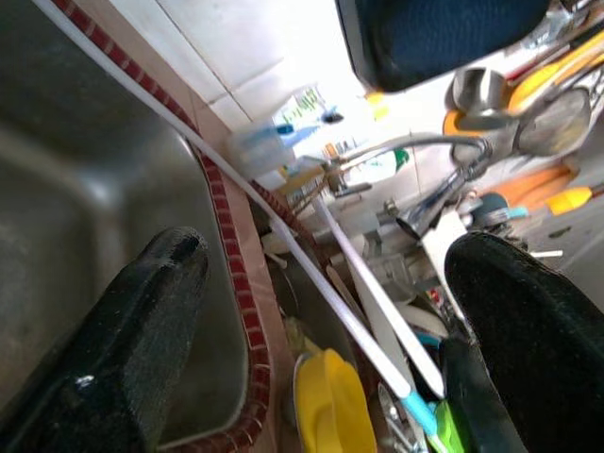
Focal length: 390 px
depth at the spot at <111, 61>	0.335 meters
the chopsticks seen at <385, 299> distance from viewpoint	0.199 meters
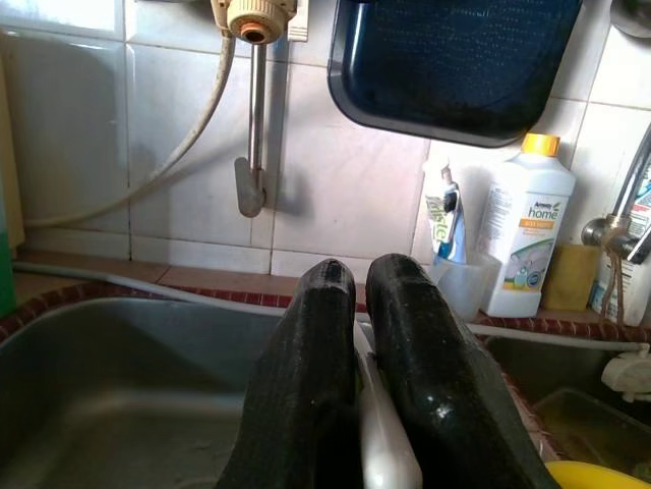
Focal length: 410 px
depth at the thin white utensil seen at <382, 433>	0.057 meters
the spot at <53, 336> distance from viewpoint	0.442 meters
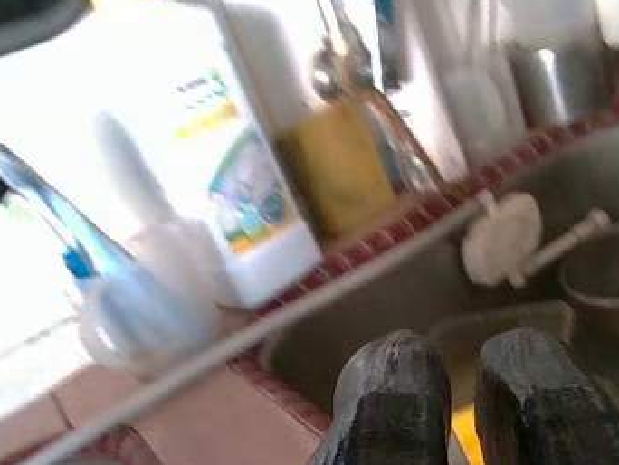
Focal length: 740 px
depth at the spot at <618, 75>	0.646 meters
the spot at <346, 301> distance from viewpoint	0.513 meters
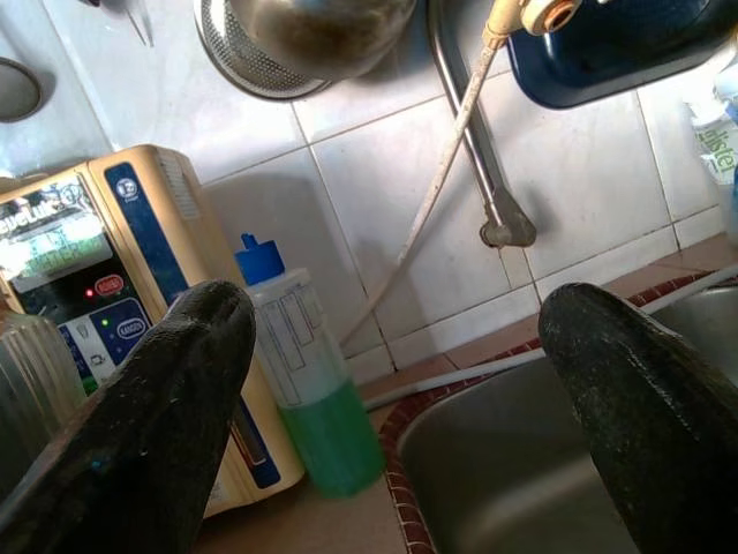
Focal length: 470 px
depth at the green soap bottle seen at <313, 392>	0.342 meters
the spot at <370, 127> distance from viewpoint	0.515 meters
